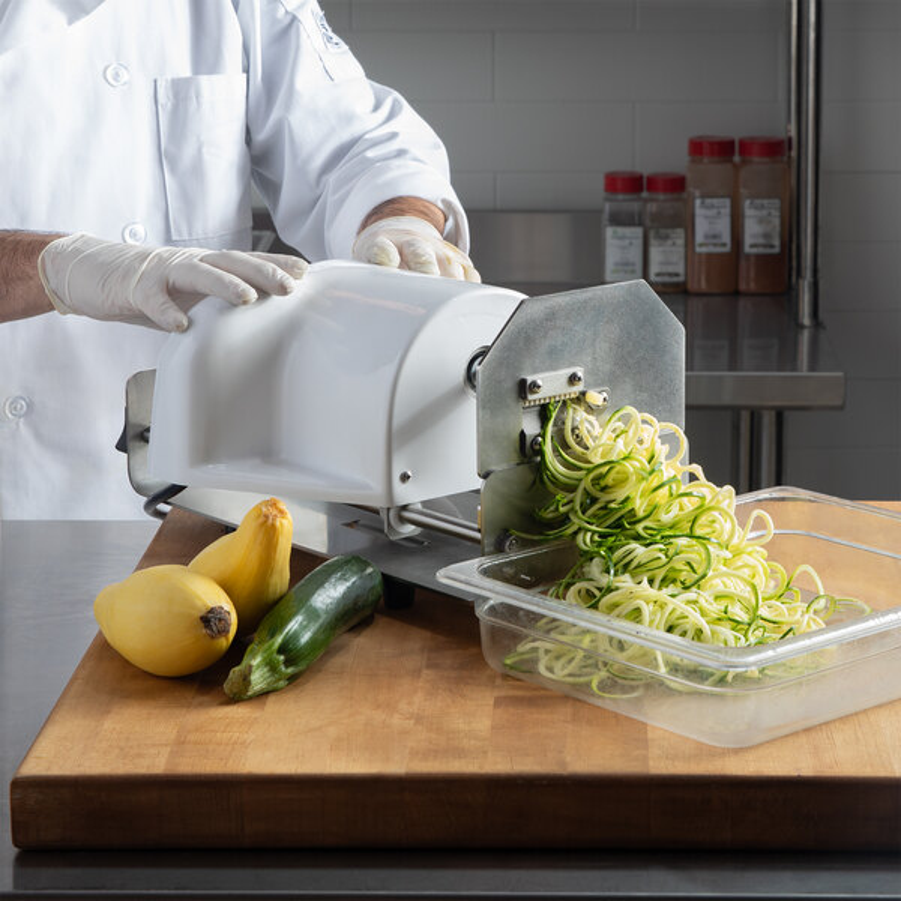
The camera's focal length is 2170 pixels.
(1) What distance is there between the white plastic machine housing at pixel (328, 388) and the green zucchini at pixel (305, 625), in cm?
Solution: roughly 21 centimetres
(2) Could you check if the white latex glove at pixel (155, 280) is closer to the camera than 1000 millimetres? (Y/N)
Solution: N
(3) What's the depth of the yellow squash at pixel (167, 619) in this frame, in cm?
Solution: roughly 156 centimetres
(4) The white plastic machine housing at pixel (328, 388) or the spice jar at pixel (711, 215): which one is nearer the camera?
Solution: the white plastic machine housing
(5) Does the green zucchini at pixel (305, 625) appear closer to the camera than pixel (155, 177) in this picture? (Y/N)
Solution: Y
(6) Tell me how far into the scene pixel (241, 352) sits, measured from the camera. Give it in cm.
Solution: roughly 173 centimetres
